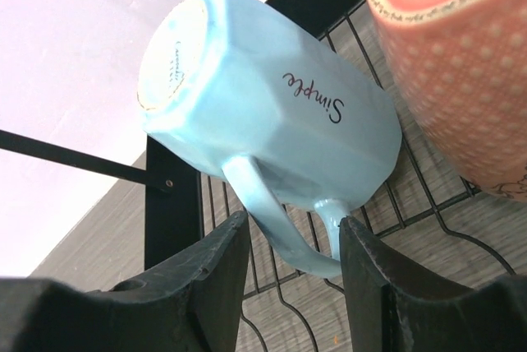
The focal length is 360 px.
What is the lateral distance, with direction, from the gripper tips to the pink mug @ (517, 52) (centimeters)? 4.9cm to the right
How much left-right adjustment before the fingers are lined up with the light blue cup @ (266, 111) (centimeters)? 0.9cm to the left
